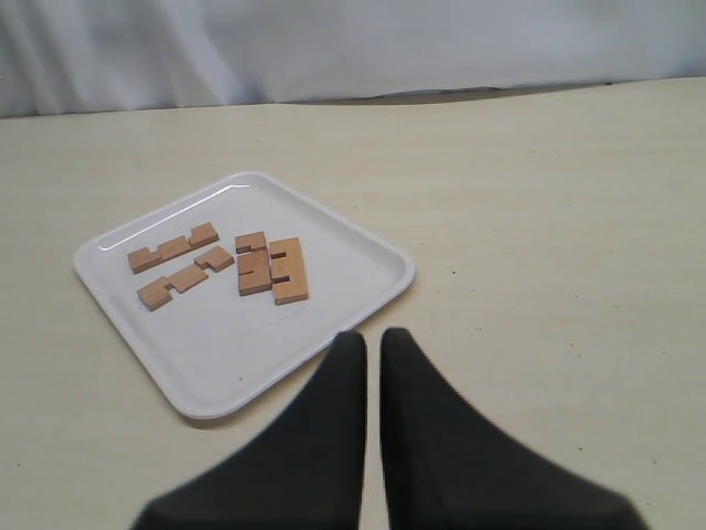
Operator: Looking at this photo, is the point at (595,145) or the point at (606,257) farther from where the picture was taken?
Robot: the point at (595,145)
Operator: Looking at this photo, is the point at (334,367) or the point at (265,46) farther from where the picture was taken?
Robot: the point at (265,46)
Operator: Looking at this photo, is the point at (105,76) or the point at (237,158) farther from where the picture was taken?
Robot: the point at (105,76)
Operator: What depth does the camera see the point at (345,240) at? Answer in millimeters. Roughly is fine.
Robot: 461 millimeters
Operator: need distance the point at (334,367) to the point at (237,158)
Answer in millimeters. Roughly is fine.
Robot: 553 millimeters
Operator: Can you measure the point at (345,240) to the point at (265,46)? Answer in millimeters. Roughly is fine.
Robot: 361 millimeters
